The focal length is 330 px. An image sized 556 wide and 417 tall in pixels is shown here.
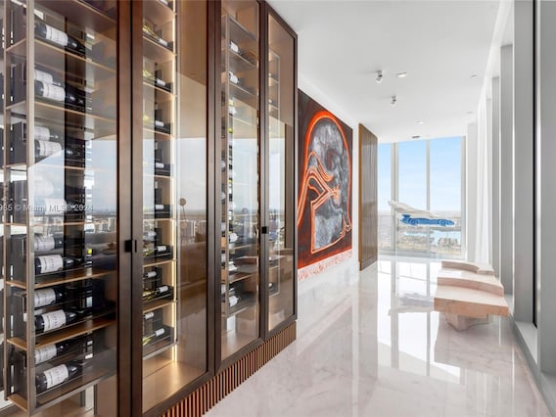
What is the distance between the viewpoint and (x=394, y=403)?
236 cm

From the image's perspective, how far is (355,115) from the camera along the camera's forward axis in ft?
21.9

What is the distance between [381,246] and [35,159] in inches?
389

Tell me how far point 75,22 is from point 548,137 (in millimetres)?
3092

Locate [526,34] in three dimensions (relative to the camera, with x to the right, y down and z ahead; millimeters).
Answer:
(2312, -1618, 3073)

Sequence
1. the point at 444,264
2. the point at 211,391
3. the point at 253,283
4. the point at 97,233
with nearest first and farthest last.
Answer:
1. the point at 97,233
2. the point at 211,391
3. the point at 253,283
4. the point at 444,264

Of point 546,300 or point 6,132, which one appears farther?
point 546,300

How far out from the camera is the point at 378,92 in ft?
17.5

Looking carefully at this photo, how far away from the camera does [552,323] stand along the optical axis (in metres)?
2.36

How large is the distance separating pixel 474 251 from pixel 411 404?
6648 millimetres

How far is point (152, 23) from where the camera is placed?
1987mm

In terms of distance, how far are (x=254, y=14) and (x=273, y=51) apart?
44cm

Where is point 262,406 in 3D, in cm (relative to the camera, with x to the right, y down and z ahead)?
(-11, 140, 235)

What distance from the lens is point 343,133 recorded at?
20.7 feet

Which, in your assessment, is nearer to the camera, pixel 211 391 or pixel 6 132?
pixel 6 132

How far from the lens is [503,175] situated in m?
4.29

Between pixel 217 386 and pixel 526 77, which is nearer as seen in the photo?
pixel 217 386

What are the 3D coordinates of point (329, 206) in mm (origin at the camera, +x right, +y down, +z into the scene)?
(870, -42, 5610)

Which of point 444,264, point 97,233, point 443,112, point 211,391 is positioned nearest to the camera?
point 97,233

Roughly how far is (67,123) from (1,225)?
1.82 feet

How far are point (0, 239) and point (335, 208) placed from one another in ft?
16.2

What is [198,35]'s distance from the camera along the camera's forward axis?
2259 millimetres

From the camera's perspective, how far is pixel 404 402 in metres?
2.37
